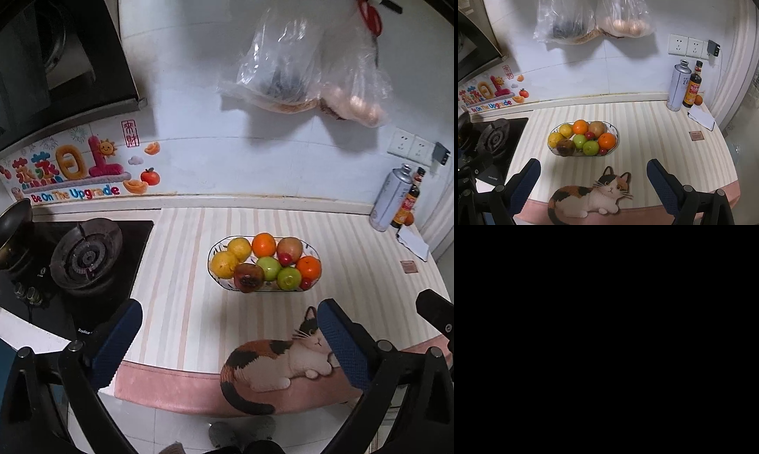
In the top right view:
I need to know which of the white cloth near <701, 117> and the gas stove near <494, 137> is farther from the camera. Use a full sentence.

Given the white cloth near <701, 117> and the gas stove near <494, 137>, the farther one from the lens is the gas stove.

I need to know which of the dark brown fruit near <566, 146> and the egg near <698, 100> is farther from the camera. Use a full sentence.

Given the dark brown fruit near <566, 146> and the egg near <698, 100>, the farther one from the lens is the egg.

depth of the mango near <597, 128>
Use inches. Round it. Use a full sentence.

Looking through the camera, the mango near <597, 128> is about 19 in away.

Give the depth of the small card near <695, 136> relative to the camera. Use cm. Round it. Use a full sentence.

Looking through the camera, the small card near <695, 136> is about 45 cm away.

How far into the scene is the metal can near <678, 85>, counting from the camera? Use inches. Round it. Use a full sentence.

The camera sees the metal can near <678, 85> at a depth of 18 in.

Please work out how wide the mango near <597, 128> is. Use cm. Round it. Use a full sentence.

To grasp the mango near <597, 128>, the gripper must open about 6 cm.

